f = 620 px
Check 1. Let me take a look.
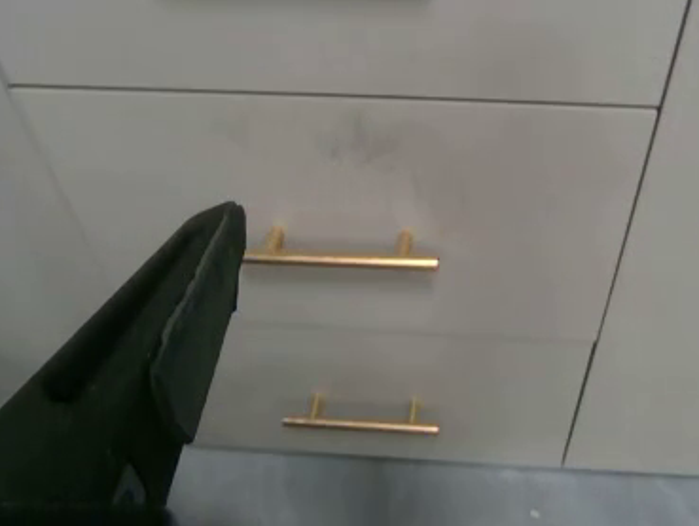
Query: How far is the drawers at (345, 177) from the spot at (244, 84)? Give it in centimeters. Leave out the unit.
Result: 8.5
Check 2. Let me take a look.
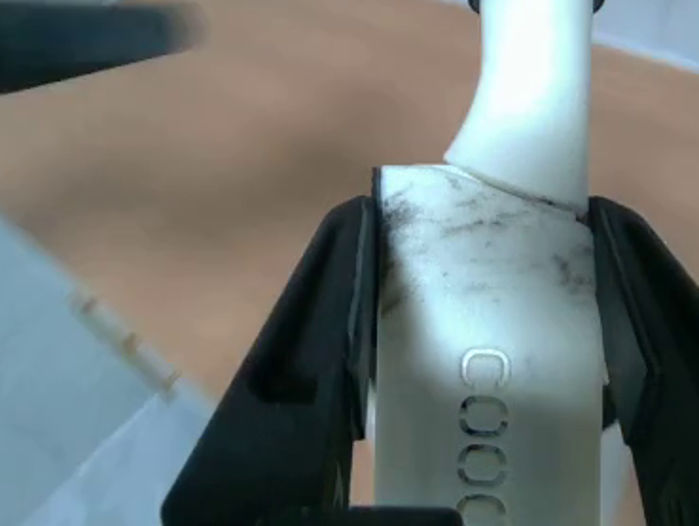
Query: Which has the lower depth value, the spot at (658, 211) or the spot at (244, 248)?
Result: spot at (658, 211)
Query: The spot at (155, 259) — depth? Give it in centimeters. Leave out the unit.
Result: 65.9
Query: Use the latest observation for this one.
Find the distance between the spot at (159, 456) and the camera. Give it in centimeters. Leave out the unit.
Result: 145.6
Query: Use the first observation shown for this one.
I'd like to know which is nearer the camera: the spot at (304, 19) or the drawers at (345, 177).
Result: spot at (304, 19)
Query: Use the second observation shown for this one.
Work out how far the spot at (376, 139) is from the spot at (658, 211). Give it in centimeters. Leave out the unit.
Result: 32.6
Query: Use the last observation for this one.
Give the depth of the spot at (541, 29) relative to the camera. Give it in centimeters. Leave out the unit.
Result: 12.5
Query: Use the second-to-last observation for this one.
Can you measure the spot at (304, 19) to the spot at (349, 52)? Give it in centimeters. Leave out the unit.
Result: 2.9
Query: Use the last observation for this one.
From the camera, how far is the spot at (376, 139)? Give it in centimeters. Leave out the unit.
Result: 72.1
